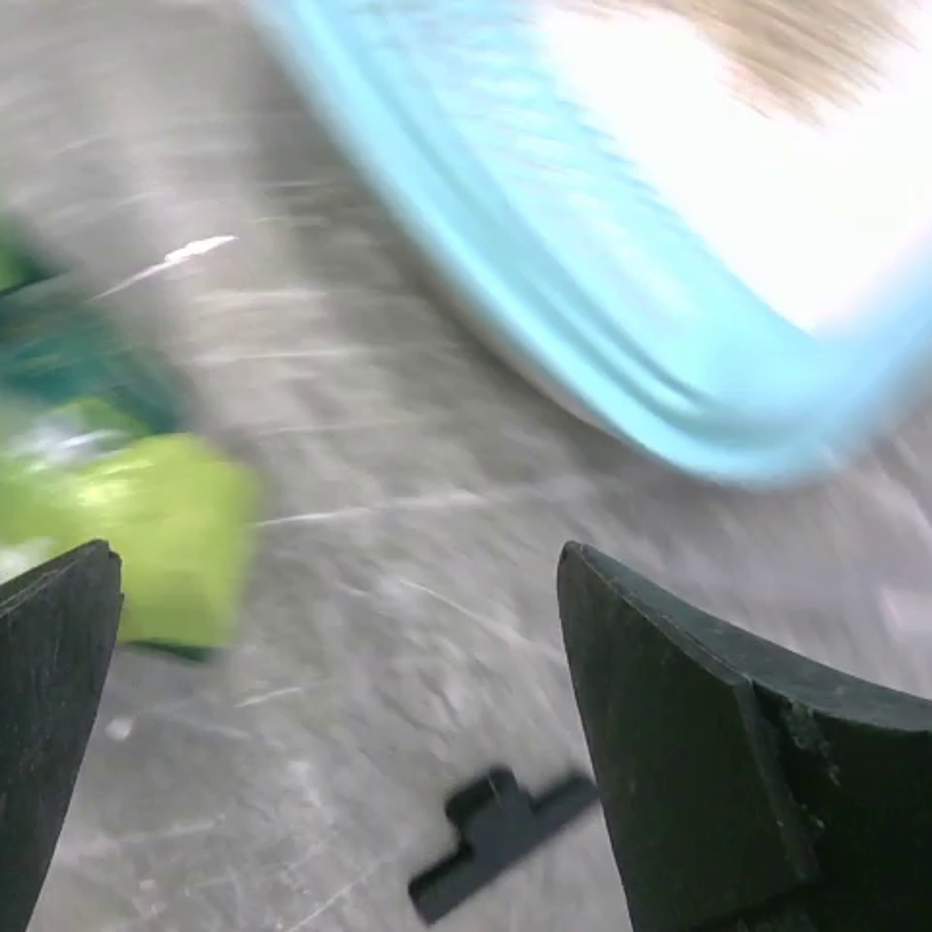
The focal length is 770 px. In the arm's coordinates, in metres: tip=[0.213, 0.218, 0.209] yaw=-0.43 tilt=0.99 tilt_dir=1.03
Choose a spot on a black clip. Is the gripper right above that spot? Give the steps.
Black clip: pixel (494, 814)
Spot straight below the gripper: (280, 549)
Error right in the picture ≈ 0.096 m
Error up in the picture ≈ -0.119 m
Picture right, in the arm's axes = (cos(yaw), sin(yaw)) = (cos(-0.43), sin(-0.43)) = (0.909, -0.417)
Picture up, in the arm's axes = (-sin(yaw), cos(yaw)) = (0.417, 0.909)
Move = error right · picture right + error up · picture up = 0.096 · (0.909, -0.417) + (-0.119) · (0.417, 0.909) = (0.038, -0.148) m
New position = tip + move = (0.213, 0.218) + (0.038, -0.148) = (0.251, 0.070) m
Distance to move = √(0.038² + (-0.148)²) = 0.153 m
Lined up (within 0.02 m)? 0.153 ≥ 0.02, so no
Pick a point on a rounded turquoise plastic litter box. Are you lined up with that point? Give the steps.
Rounded turquoise plastic litter box: pixel (579, 272)
Spot straight below the gripper: (280, 549)
Error right in the picture ≈ 0.098 m
Error up in the picture ≈ 0.098 m
Picture right, in the arm's axes = (cos(yaw), sin(yaw)) = (cos(-0.43), sin(-0.43)) = (0.909, -0.417)
Picture up, in the arm's axes = (-sin(yaw), cos(yaw)) = (0.417, 0.909)
Move = error right · picture right + error up · picture up = 0.098 · (0.909, -0.417) + 0.098 · (0.417, 0.909) = (0.130, 0.048) m
New position = tip + move = (0.213, 0.218) + (0.130, 0.048) = (0.343, 0.266) m
Distance to move = √(0.130² + 0.048²) = 0.139 m
Lined up (within 0.02 m)? 0.139 ≥ 0.02, so no
